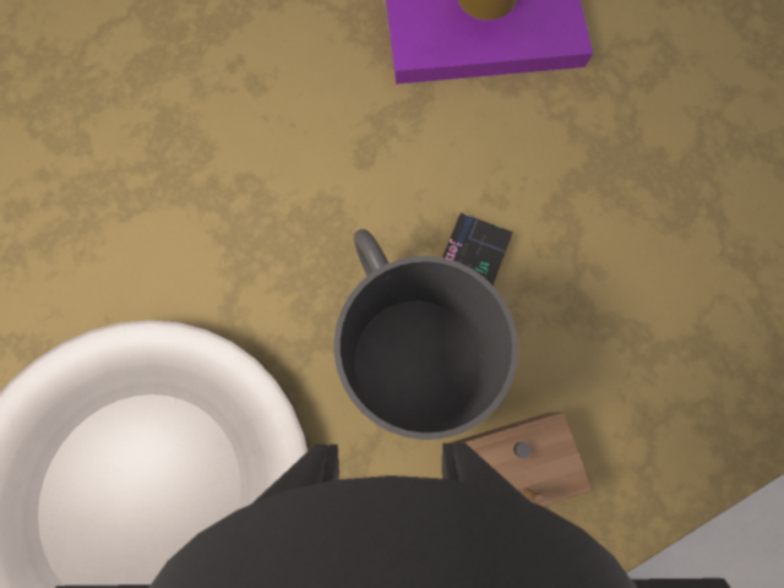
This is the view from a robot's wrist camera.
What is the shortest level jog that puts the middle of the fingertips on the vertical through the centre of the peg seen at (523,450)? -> 7.7 centimeters
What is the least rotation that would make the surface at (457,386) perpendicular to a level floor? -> 90°
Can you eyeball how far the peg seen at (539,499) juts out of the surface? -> 2.4 centimeters
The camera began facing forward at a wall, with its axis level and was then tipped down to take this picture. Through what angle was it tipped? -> 76°
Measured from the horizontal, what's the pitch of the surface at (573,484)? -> 0°
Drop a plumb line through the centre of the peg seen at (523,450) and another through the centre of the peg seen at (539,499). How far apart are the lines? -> 2.4 centimeters
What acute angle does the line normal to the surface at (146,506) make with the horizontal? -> 90°
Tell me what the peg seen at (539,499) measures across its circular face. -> 0.5 centimeters
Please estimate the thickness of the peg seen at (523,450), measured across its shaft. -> 0.9 centimeters
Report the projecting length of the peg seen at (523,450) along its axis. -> 0.7 centimeters
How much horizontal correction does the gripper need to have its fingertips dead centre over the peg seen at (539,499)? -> 8.6 centimeters
